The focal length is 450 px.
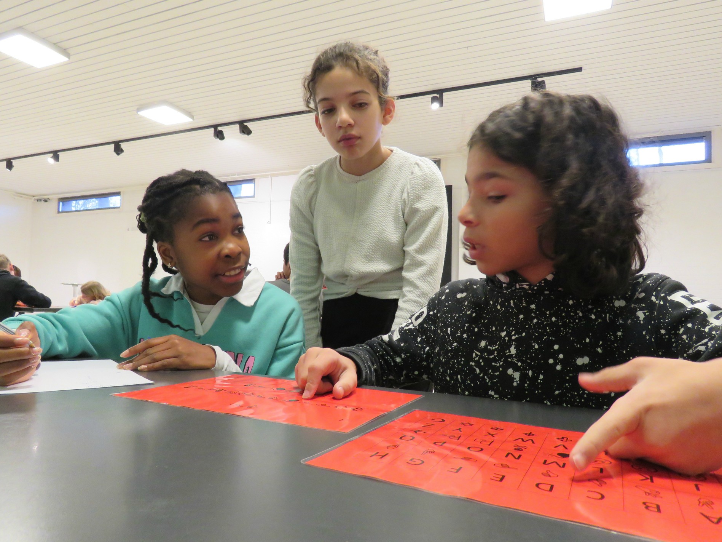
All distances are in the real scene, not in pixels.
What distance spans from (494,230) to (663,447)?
0.38 m

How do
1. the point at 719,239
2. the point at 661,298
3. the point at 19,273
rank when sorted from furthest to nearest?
1. the point at 19,273
2. the point at 719,239
3. the point at 661,298

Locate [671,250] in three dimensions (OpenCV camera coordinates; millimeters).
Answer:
(3109, -202, 4473)

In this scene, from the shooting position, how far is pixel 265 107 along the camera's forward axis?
4.26 metres

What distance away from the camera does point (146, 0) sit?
110 inches

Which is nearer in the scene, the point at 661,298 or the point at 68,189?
the point at 661,298

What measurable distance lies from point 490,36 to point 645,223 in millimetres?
2798

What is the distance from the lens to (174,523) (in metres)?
0.24

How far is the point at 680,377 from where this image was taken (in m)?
0.37

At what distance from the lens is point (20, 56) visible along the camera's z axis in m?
3.42

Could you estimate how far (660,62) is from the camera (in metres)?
3.32

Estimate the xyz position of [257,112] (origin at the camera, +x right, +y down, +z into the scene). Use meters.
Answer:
(-1.02, -1.56, 4.38)

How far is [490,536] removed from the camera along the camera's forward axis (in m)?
0.24

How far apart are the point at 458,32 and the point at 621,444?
319cm

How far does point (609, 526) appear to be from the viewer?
0.25 metres

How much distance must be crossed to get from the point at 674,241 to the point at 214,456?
17.3 feet

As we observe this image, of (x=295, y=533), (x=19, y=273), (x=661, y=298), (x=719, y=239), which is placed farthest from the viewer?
(x=19, y=273)

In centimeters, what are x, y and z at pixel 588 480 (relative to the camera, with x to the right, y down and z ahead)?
(17, 15, 33)

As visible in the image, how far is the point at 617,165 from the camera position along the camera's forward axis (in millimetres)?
676

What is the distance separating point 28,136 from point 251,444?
6.25 metres

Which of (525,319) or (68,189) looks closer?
(525,319)

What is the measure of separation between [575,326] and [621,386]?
270mm

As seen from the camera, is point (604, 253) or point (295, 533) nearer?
point (295, 533)
